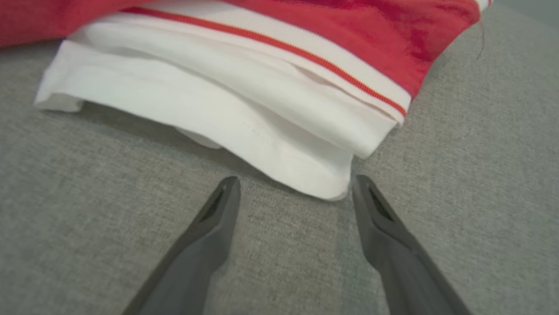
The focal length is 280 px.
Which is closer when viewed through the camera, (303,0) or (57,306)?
(57,306)

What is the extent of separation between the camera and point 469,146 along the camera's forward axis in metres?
0.140

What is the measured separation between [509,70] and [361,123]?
15.0cm

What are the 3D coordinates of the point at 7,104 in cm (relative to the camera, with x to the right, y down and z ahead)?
(-11.0, -2.1, 11.1)

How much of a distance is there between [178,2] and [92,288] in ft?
0.365

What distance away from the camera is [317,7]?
4.94 inches

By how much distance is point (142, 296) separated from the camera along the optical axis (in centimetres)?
6.1

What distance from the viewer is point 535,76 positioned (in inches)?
7.26

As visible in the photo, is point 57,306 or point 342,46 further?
point 342,46

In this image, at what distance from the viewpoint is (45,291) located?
3.45 inches

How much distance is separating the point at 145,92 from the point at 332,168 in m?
0.075

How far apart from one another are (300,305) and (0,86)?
149 millimetres

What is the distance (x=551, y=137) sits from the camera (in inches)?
6.13

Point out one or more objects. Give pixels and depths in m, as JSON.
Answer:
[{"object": "hem", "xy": [240, 111], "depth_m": 0.105}]

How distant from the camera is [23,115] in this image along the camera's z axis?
11.1cm

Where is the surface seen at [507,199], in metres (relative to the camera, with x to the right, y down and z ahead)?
(0.108, 0.020, 0.129)

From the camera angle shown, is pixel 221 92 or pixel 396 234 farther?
pixel 221 92

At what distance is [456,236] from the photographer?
11.6cm
